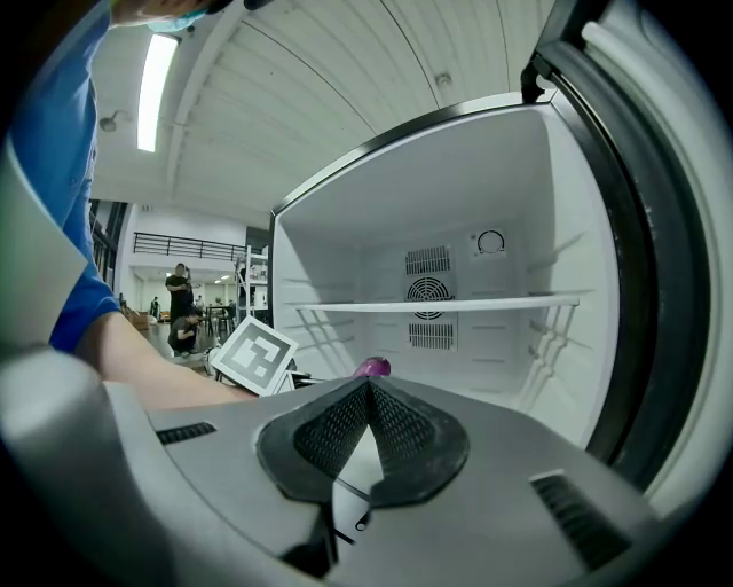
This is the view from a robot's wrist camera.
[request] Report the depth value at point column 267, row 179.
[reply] I'd say 2.066 metres.
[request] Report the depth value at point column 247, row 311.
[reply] I'd say 2.233 metres.
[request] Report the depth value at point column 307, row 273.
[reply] I'd say 0.307 metres.
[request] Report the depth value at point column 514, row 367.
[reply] I'd say 0.230 metres.
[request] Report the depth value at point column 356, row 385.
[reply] I'd say 0.092 metres.
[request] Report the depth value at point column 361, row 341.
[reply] I'd say 0.408 metres.
